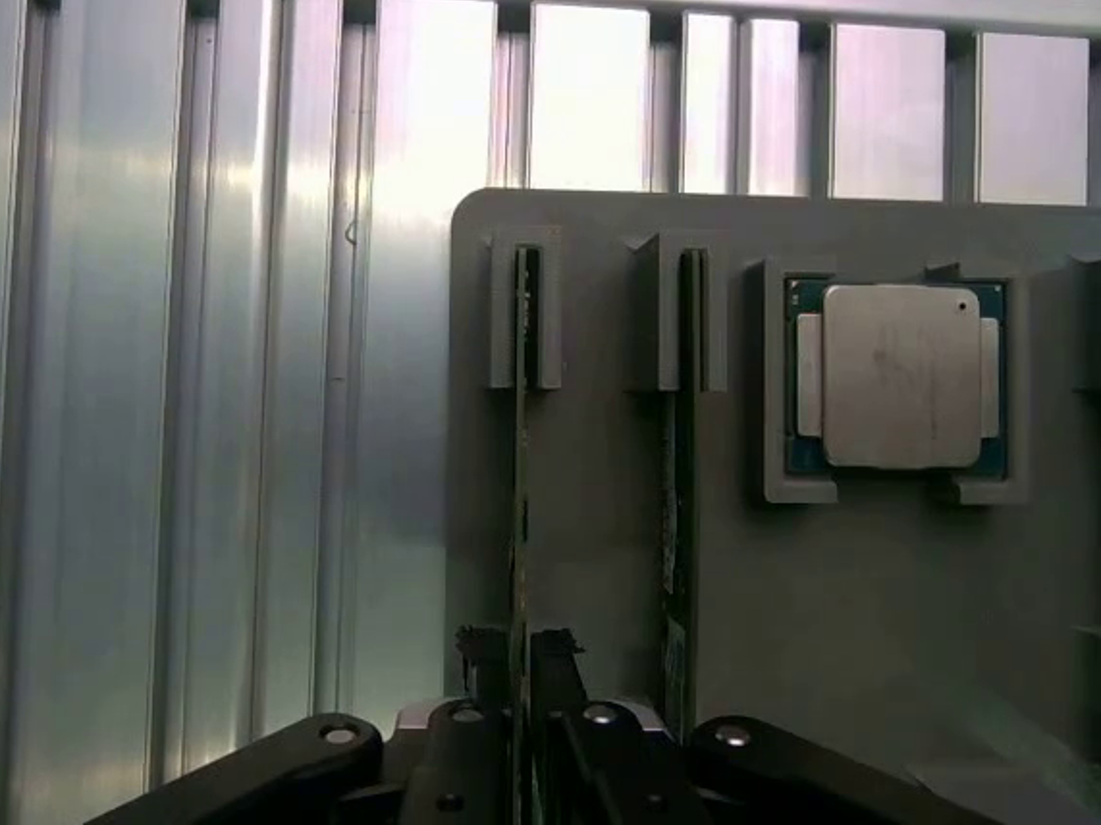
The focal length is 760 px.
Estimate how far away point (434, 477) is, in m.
0.188
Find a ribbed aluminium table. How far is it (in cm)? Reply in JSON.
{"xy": [118, 382], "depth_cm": 18.8}
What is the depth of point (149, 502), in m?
0.187
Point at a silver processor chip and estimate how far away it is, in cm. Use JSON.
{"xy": [899, 376], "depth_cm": 17.5}
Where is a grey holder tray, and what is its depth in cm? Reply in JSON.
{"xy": [610, 536], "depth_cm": 18.3}
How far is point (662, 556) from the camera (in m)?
0.183
